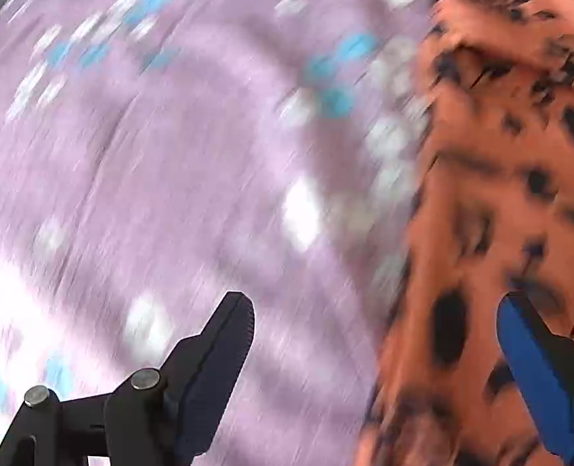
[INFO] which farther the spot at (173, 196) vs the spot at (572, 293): the spot at (173, 196)
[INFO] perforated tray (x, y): not in the image
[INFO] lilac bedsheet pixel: (164, 135)
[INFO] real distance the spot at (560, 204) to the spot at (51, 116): 12.3 inches
